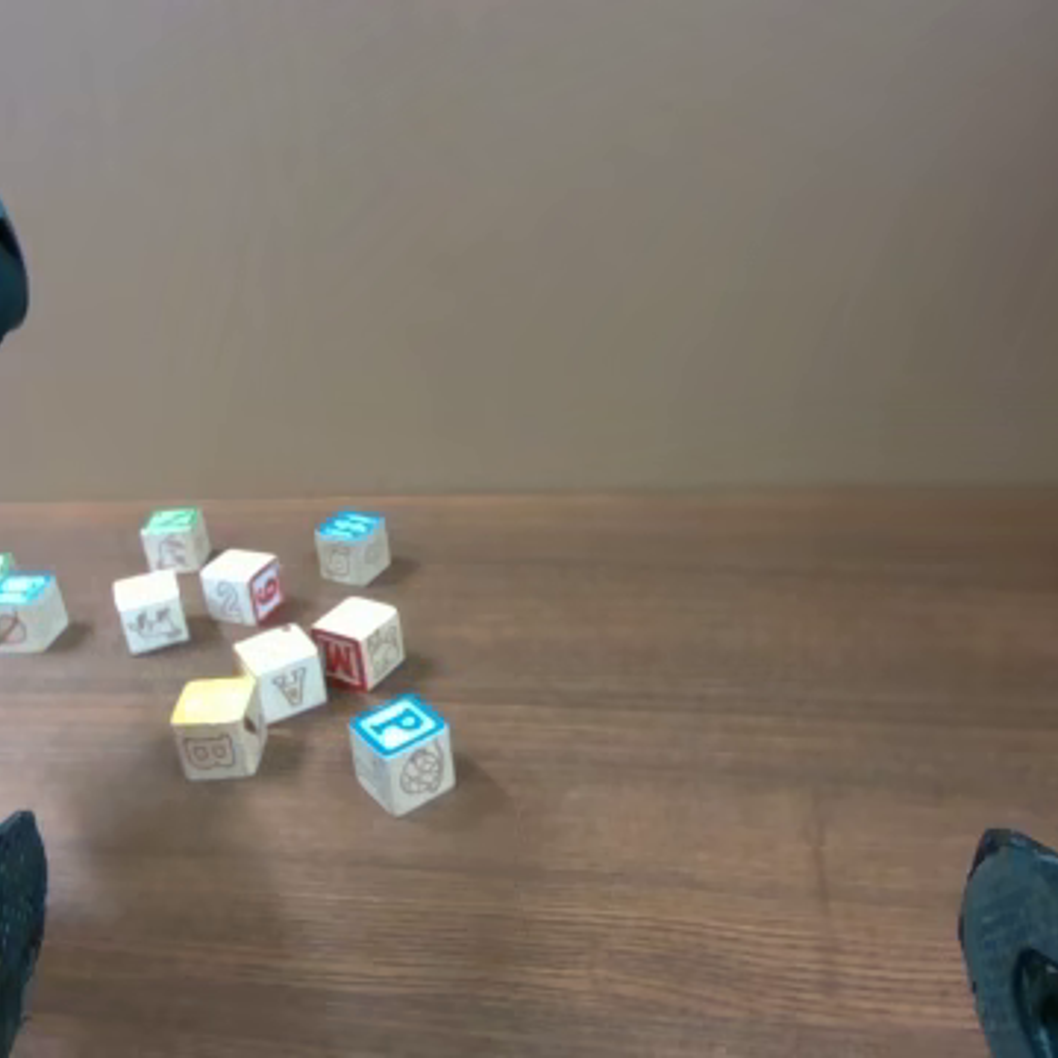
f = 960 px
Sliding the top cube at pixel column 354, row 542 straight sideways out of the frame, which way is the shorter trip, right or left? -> Left
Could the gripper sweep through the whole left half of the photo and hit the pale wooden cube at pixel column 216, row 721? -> Yes
